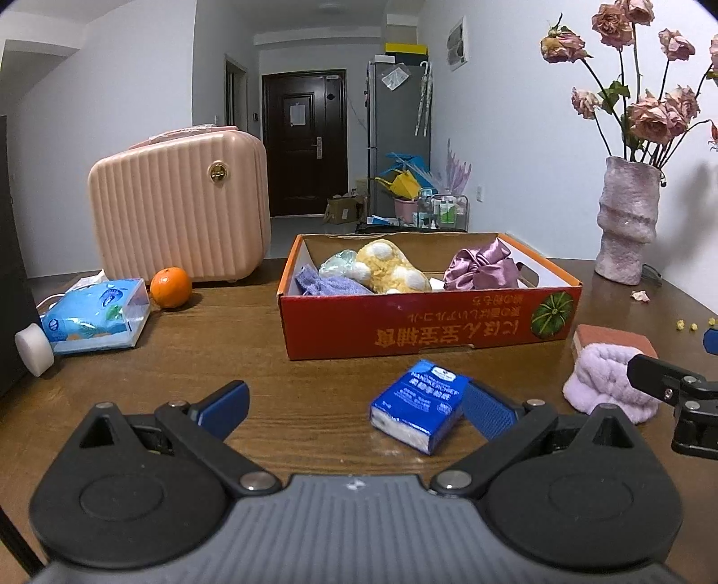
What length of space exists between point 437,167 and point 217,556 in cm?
290.7

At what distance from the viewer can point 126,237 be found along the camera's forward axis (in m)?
0.444

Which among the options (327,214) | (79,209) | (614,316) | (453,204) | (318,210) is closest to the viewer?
(614,316)

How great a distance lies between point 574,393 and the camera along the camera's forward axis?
9.41 inches

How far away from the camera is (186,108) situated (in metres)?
2.111

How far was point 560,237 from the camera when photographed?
1047 mm

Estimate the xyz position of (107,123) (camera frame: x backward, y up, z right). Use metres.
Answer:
(-2.029, 1.559, -2.211)

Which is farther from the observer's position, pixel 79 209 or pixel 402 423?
pixel 79 209

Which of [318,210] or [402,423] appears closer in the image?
[402,423]

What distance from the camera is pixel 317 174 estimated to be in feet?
14.899

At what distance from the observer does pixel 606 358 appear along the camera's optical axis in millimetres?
223

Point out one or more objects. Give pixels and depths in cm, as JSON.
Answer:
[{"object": "fluffy lilac headband", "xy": [601, 382], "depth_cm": 20.5}, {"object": "yellow plush toy", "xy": [389, 267], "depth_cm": 36.7}, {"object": "pink satin scrunchie", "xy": [483, 269], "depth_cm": 35.5}, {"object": "blue tissue pack", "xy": [419, 404], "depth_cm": 23.4}, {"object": "purple cloth", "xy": [328, 285], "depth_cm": 36.5}, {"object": "pink suitcase", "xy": [180, 208], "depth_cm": 43.7}]

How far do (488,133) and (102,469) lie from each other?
6.338 feet

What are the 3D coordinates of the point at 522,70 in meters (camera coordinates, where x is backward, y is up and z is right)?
(-1.081, 1.006, 0.720)

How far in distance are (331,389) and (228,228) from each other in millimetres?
300

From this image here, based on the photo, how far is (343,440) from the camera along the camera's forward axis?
0.235 metres

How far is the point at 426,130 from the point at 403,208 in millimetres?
835

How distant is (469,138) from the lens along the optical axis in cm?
184.3
